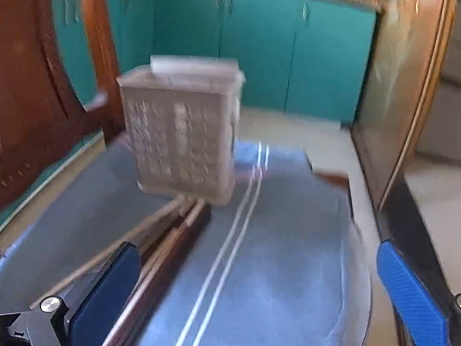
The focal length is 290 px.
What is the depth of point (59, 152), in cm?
30.2
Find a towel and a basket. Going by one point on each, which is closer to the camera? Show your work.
Towel: at (264, 278), depth ≈ 26.7 cm
Basket: at (183, 135), depth ≈ 32.1 cm
Comparison: 26.7 < 32.1
Answer: towel
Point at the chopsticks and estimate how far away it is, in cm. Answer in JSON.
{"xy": [158, 255], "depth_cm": 27.7}
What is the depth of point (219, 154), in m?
0.327
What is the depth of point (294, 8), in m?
1.360
